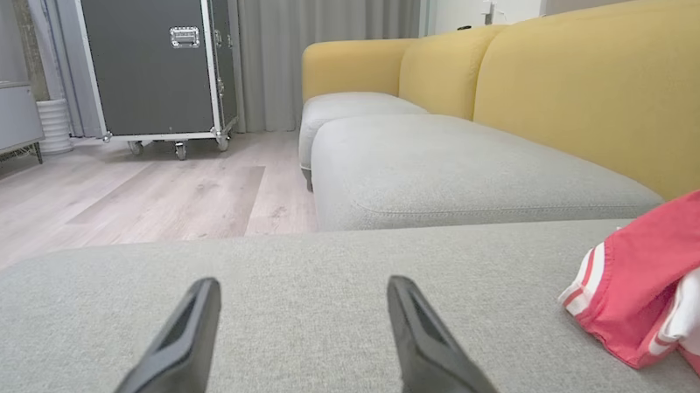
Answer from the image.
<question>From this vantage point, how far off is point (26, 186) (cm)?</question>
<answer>206.7 cm</answer>
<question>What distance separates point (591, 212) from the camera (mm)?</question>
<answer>733 mm</answer>
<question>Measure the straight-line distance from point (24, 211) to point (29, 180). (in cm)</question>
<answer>65.1 cm</answer>
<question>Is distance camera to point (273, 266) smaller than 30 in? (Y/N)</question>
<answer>Y</answer>
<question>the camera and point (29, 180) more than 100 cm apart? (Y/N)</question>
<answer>Y</answer>
